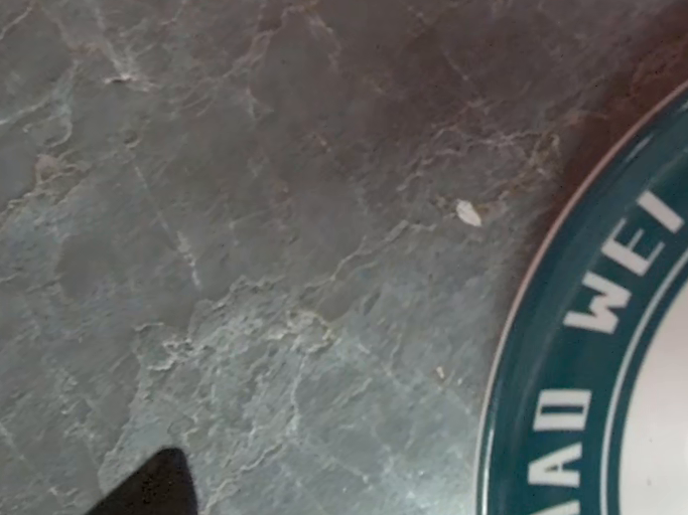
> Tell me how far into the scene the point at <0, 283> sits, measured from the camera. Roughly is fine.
0.18 metres.
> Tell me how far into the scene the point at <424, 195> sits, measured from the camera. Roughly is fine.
0.14 metres.
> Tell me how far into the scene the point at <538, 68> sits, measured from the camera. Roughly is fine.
0.13 metres.
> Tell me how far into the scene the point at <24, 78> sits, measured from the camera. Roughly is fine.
0.17 metres.
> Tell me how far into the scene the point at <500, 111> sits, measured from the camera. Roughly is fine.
0.13 metres.
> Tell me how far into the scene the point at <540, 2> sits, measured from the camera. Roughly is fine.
0.12 metres.
